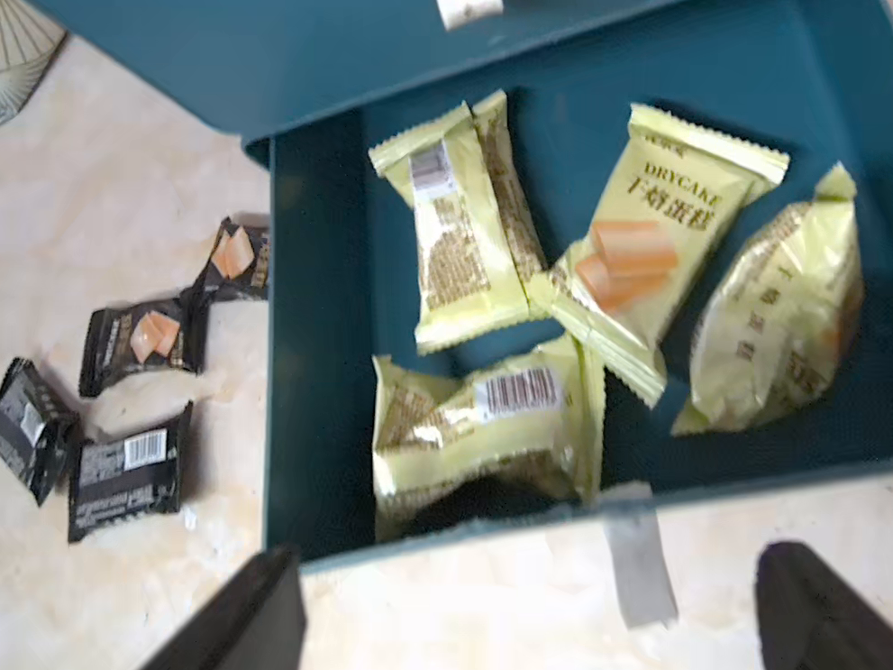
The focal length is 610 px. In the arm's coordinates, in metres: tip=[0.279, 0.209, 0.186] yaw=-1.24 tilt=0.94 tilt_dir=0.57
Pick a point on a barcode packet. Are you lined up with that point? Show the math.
Barcode packet: pixel (513, 423)
Going straight down, the gripper lands at: (657, 574)
Offset right in the picture: about -0.027 m
Offset up in the picture: about 0.039 m
Picture right, in the arm's axes = (cos(yaw), sin(yaw)) = (cos(-1.24), sin(-1.24)) = (0.325, -0.946)
Picture up, in the arm's axes = (-sin(yaw), cos(yaw)) = (0.946, 0.325)
Move = offset right * picture right + offset up * picture up = -0.027 * (0.325, -0.946) + 0.039 * (0.946, 0.325) = (0.028, 0.038) m
Goal = tip + move = (0.279, 0.209) + (0.028, 0.038) = (0.307, 0.247) m
Distance to move = sqrt(0.028^2 + 0.038^2) = 0.047 m
Lined up (within 0.02 m)? 0.047 >= 0.02, so no
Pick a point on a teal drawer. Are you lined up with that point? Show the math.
Teal drawer: pixel (783, 62)
Going straight down, the gripper lands at: (657, 574)
Offset right in the picture: about 0.067 m
Offset up in the picture: about 0.153 m
Picture right, in the arm's axes = (cos(yaw), sin(yaw)) = (cos(-1.24), sin(-1.24)) = (0.325, -0.946)
Picture up, in the arm's axes = (-sin(yaw), cos(yaw)) = (0.946, 0.325)
Move = offset right * picture right + offset up * picture up = 0.067 * (0.325, -0.946) + 0.153 * (0.946, 0.325) = (0.167, -0.014) m
Goal = tip + move = (0.279, 0.209) + (0.167, -0.014) = (0.446, 0.195) m
Distance to move = sqrt(0.167^2 + (-0.014)^2) = 0.168 m
Lined up (within 0.02 m)? 0.168 >= 0.02, so no
